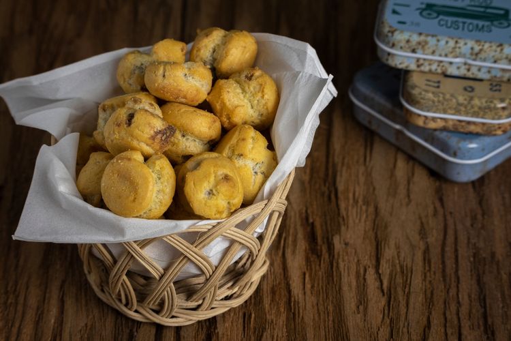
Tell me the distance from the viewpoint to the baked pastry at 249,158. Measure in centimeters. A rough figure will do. 70cm
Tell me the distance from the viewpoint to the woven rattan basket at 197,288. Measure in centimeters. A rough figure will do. 72cm
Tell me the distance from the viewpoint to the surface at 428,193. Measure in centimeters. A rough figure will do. 86cm
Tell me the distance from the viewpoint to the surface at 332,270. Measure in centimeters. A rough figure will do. 79cm
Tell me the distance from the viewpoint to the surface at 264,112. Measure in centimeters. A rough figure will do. 73cm
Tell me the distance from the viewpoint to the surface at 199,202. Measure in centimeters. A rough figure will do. 66cm
